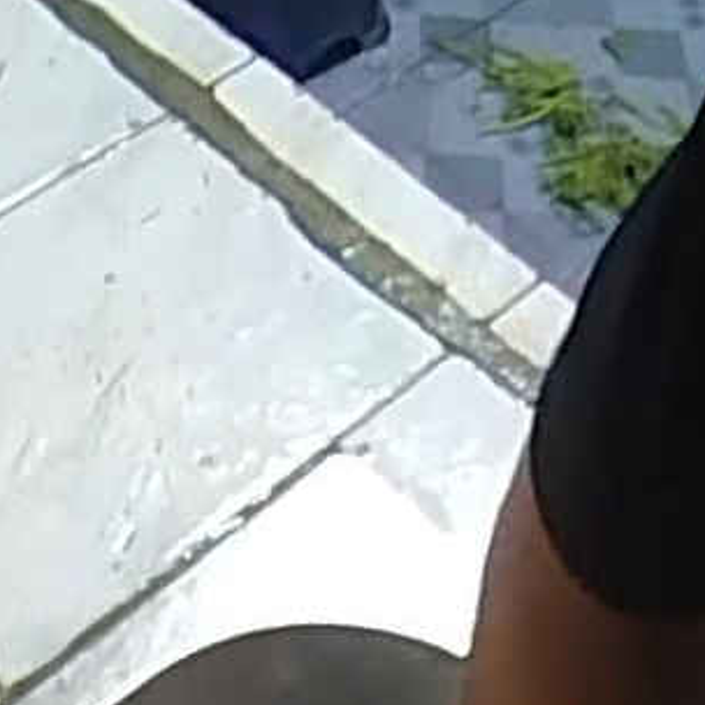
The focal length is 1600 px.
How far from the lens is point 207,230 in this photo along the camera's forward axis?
0.572 metres

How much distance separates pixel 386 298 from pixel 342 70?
1078mm

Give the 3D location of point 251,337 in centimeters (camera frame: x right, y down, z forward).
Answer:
(-3.5, -0.5, 54.7)

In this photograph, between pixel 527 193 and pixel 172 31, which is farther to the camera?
pixel 527 193

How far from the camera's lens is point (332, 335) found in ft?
1.811

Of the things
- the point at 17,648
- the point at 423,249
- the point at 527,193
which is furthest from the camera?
the point at 527,193

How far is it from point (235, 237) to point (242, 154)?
0.131 feet

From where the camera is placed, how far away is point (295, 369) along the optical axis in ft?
1.778

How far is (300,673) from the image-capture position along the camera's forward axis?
47.7cm

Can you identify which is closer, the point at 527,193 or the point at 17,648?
the point at 17,648

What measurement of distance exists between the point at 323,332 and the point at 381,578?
0.096 m

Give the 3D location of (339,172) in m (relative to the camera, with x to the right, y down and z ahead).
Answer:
(-0.005, -0.067, 0.595)

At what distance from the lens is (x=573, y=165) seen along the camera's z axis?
1.564 meters

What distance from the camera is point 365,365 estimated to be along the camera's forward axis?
546 mm

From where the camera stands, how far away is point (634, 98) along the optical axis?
5.378 feet

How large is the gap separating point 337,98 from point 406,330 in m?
1.081

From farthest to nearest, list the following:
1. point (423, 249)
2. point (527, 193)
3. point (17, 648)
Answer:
point (527, 193) > point (423, 249) > point (17, 648)

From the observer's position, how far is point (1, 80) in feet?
1.982

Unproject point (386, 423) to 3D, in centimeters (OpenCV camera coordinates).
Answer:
(1.1, 2.3, 53.2)

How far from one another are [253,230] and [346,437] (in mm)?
93

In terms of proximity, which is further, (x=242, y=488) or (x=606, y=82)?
(x=606, y=82)

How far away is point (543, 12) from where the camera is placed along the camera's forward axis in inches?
67.41

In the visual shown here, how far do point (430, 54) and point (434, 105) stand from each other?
6.6 centimetres
